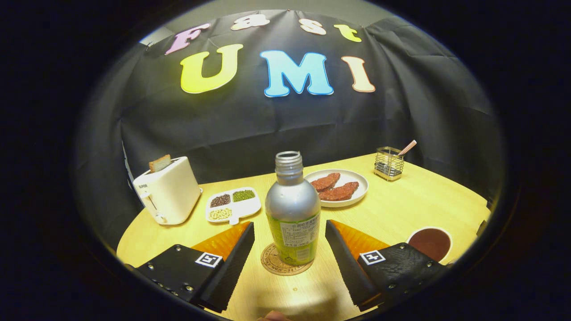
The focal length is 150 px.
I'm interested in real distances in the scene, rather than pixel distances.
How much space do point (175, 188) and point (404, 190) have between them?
2.048 ft

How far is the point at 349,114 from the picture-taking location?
0.661m

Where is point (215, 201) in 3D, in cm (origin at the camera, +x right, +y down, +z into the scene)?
(-21.7, 11.7, 37.7)

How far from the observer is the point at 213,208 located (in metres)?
0.335

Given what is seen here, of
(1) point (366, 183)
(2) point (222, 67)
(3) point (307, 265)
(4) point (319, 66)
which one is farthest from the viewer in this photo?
(4) point (319, 66)

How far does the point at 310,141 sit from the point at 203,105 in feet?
1.675

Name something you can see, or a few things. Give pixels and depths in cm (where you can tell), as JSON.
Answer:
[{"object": "wire holder", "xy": [389, 163]}, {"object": "round cork coaster", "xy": [283, 267], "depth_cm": 17.6}, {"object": "white cup", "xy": [430, 243]}, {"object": "silver bottle", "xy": [293, 209], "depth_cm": 12.8}, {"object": "white toaster", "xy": [168, 191], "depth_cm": 24.8}, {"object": "wooden table", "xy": [401, 209], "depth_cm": 25.9}]

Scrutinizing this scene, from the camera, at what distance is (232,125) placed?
1.785 ft

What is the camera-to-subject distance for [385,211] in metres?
0.271

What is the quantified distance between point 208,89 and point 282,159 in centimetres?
59.4

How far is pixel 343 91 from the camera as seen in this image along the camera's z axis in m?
0.612

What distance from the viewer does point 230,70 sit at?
45.9 centimetres

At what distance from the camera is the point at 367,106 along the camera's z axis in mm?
668

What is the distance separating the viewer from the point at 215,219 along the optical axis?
0.293 metres

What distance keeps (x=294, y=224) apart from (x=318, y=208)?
32 millimetres

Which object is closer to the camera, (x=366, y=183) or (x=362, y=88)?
(x=366, y=183)

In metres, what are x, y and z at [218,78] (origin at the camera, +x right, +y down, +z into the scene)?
(-0.303, -0.427, 0.457)

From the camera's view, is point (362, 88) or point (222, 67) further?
point (362, 88)
